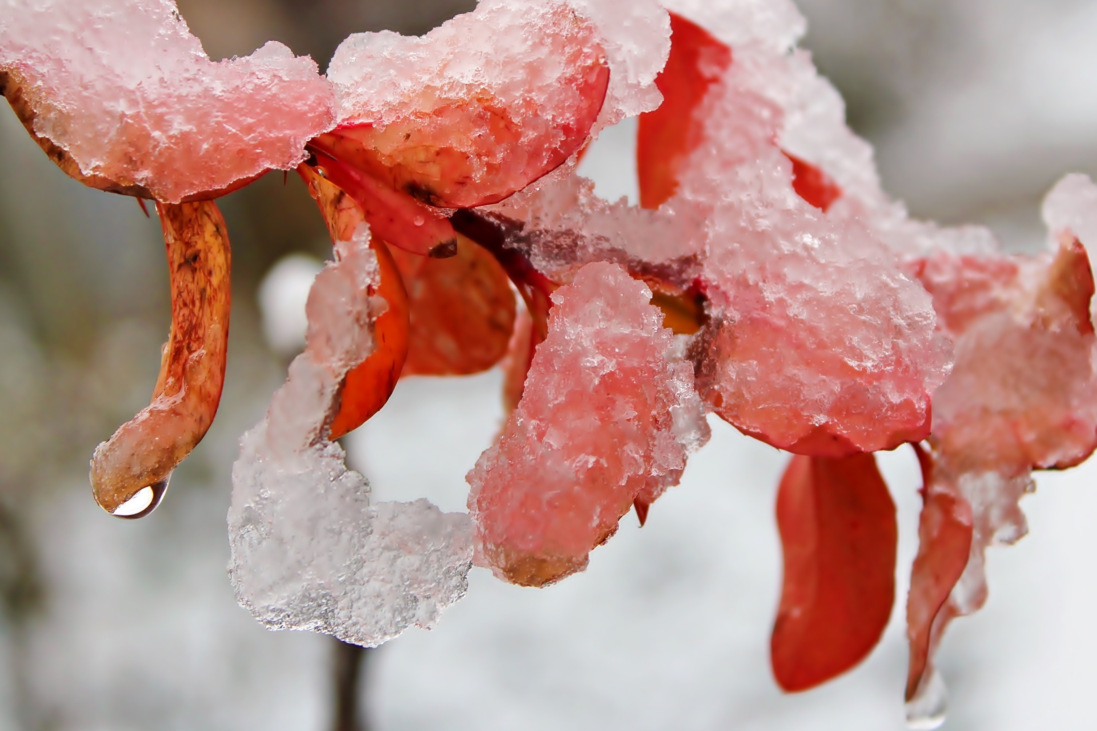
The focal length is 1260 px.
How far is the curled leaf at (180, 361) to the red leaf at (935, 568)? (Unit: mm)
~55 millimeters.

